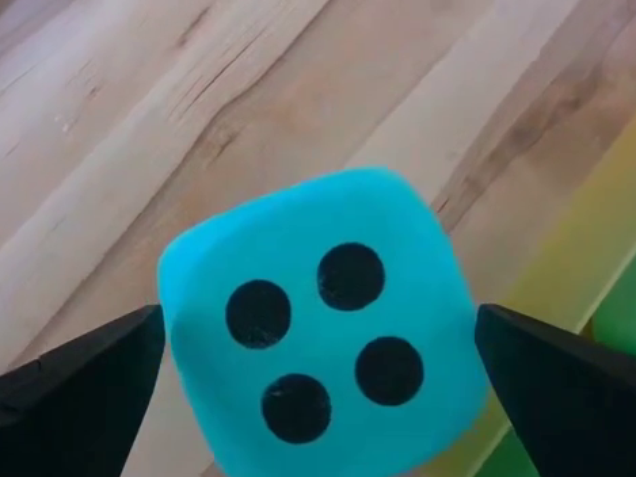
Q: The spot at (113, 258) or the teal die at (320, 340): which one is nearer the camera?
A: the teal die at (320, 340)
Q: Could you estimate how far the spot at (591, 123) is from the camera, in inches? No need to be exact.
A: about 8 inches
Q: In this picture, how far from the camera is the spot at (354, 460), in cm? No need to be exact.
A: about 11 centimetres
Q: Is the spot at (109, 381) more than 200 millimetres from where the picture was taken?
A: no
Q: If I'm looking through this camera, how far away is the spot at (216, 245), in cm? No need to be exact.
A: about 11 centimetres
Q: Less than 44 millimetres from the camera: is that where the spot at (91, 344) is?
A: no
